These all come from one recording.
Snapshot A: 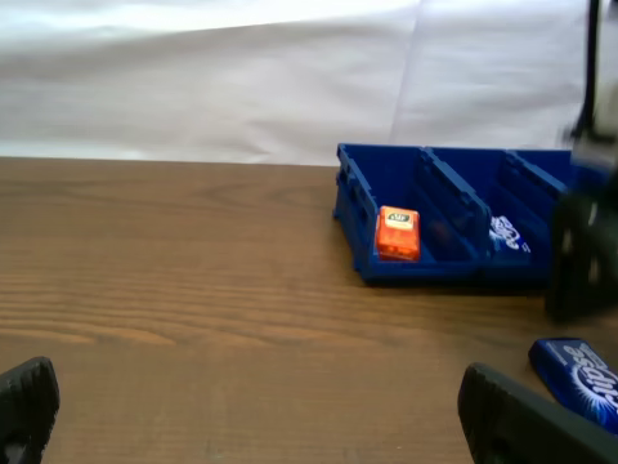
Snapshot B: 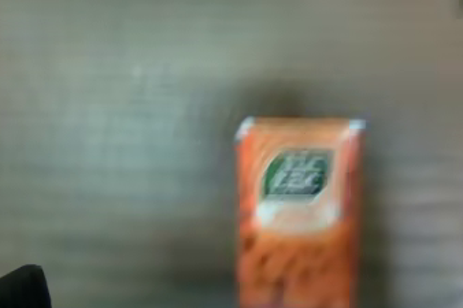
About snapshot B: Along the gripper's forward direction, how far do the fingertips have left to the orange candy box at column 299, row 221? 30mm.
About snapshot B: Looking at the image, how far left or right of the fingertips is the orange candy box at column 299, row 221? Right 11mm.
